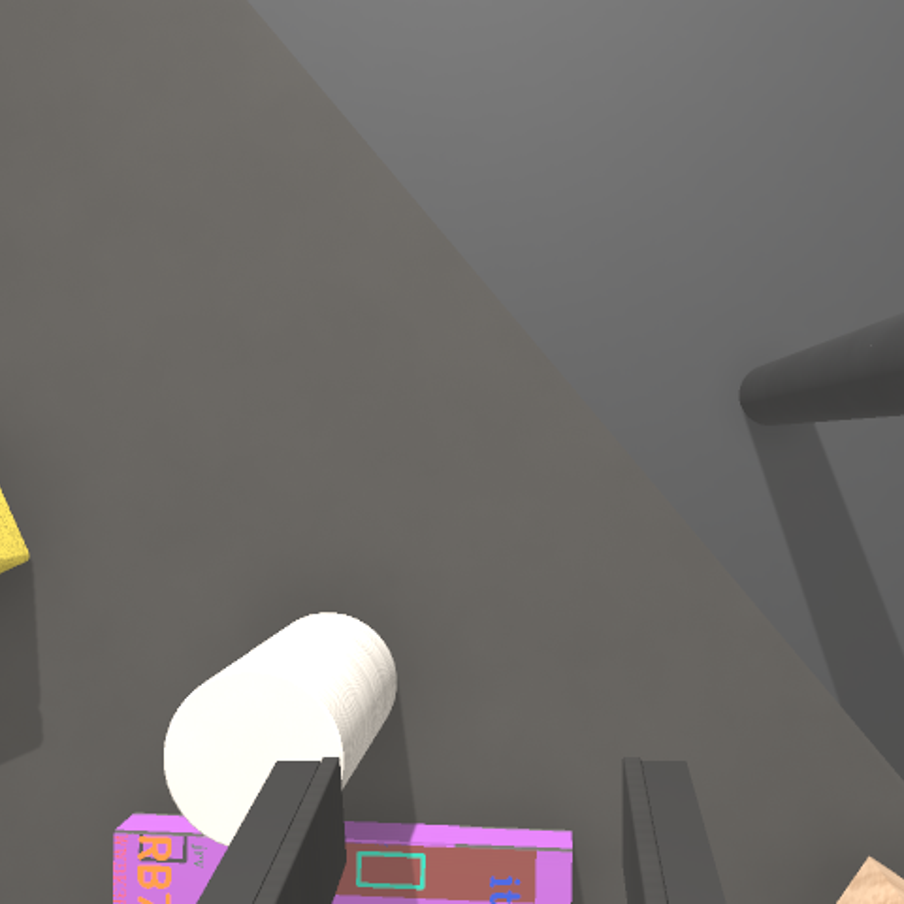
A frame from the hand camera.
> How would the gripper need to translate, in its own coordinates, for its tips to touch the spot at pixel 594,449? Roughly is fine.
Right: 1 inch, up: 0 inches and forward: 9 inches
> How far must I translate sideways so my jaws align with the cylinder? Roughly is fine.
Left: 3 inches
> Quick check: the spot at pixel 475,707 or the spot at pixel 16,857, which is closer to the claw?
The spot at pixel 475,707
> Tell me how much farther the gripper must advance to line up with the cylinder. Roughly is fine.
About 5 inches
